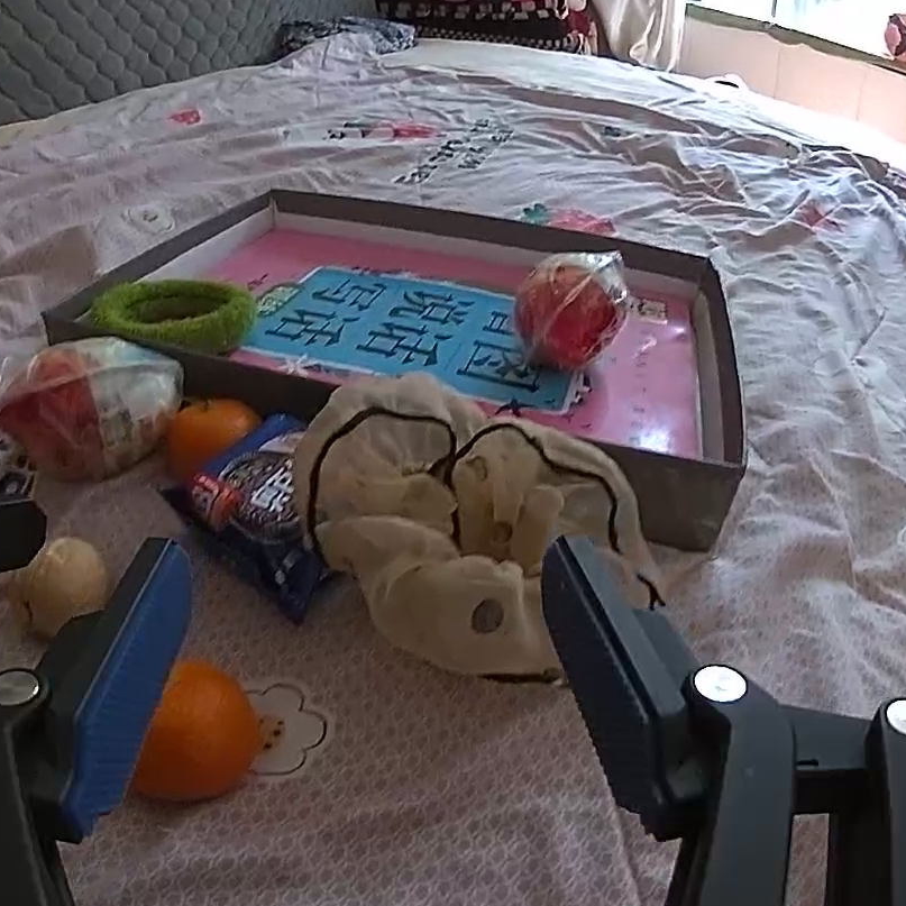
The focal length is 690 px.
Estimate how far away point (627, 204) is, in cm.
56.5
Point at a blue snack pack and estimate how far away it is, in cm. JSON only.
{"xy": [253, 492], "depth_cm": 20.8}
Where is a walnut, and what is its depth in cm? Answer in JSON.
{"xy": [60, 585], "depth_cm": 18.4}
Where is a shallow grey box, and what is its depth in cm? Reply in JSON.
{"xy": [706, 474], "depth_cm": 20.9}
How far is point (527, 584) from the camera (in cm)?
17.1
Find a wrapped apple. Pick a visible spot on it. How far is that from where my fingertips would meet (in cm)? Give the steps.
Where the fingertips would meet: pixel (378, 559), depth ≈ 12.9 cm
Wrapped apple: pixel (567, 308), depth ≈ 28.7 cm
Ahead = object depth - fingertip depth = 28.7 - 12.9 = 15.8 cm
Right of the fingertips ≈ 8.2 cm
Down from the fingertips ≈ -6.3 cm
Total distance = sqrt(ahead^2 + right^2 + down^2) = sqrt(15.8^2 + 8.2^2 + (-6.3)^2) = 18.9 cm
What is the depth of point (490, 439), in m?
0.19
